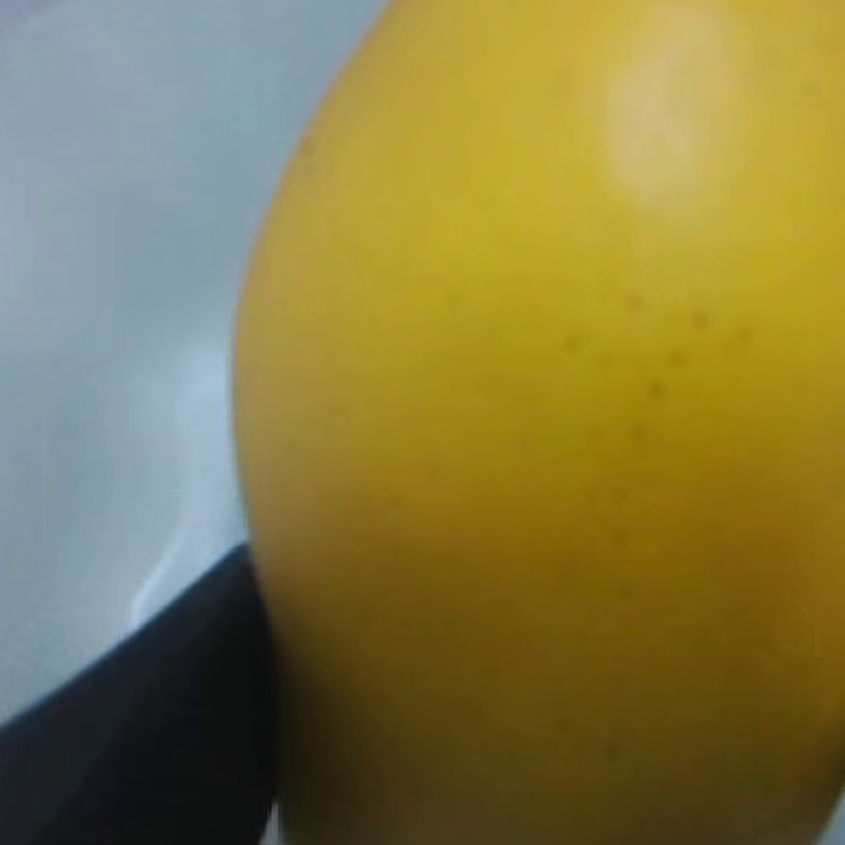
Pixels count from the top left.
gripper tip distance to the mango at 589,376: 5 cm.
